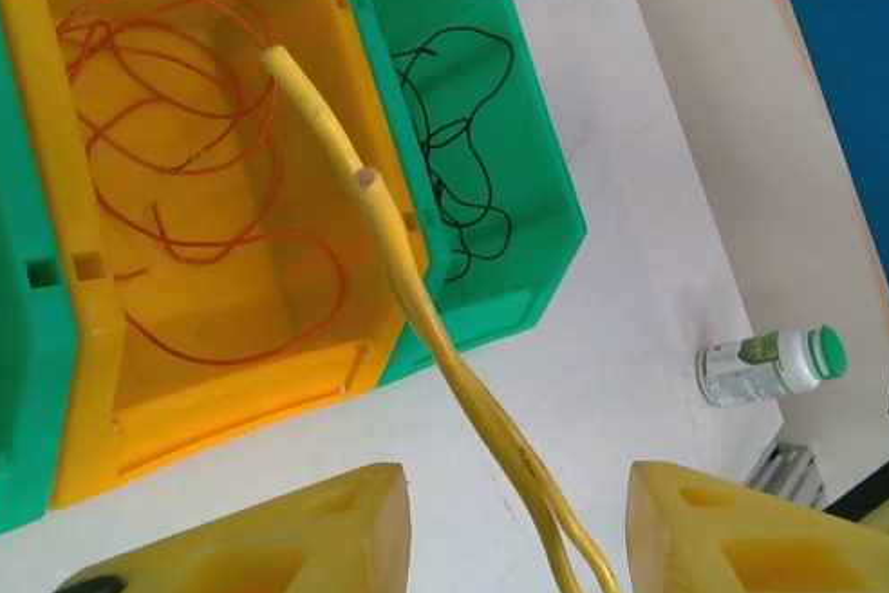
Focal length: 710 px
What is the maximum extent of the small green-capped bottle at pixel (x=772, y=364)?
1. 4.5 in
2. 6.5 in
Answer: 1.
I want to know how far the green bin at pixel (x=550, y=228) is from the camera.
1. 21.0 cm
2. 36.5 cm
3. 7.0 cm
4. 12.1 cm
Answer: 2.
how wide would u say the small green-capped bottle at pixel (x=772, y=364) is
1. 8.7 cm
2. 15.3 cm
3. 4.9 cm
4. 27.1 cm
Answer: 3.
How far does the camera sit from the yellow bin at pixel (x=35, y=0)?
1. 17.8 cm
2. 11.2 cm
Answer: 1.
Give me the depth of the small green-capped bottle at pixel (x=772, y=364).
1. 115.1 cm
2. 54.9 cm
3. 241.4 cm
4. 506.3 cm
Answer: 2.
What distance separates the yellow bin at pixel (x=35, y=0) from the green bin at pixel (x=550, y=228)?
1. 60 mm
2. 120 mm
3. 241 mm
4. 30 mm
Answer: 3.
